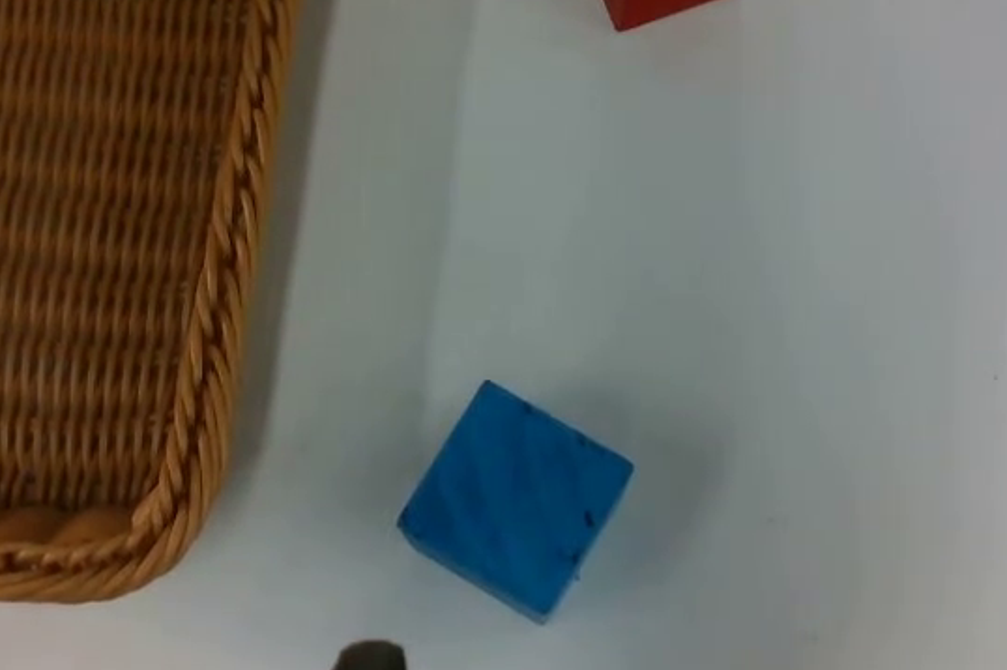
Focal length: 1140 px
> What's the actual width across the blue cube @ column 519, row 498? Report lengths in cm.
4.9
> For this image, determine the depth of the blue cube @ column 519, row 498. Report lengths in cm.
31.8
